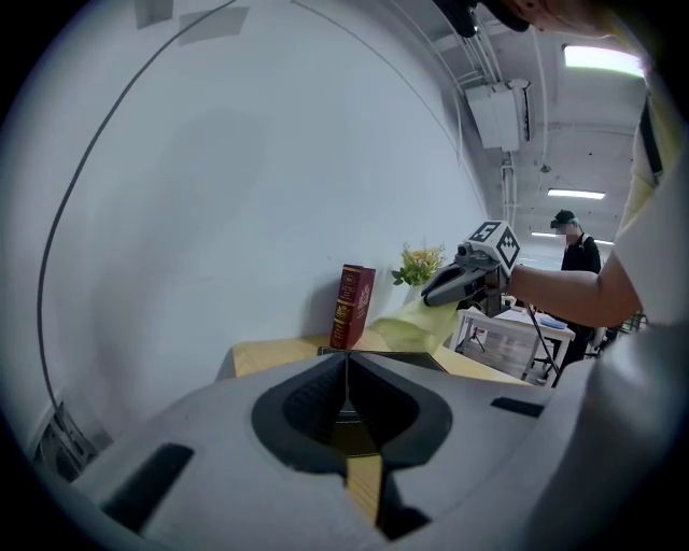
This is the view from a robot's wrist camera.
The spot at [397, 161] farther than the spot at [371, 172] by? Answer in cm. 7.9 cm.
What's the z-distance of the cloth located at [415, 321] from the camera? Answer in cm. 24.1 cm.
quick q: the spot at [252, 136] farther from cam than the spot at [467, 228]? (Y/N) N.
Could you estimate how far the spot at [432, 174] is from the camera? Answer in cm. 79.4 cm.
